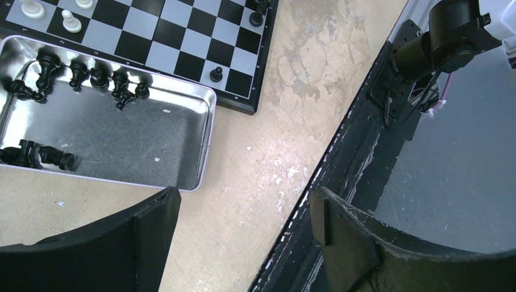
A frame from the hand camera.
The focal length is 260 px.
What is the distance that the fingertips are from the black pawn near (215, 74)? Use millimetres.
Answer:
approx 209 millimetres
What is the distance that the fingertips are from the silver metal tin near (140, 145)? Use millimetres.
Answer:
approx 196 millimetres
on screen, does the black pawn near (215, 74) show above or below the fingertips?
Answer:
above
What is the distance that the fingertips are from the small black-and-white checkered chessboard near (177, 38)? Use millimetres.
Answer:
approx 247 millimetres
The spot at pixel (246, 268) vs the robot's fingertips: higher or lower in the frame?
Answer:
lower
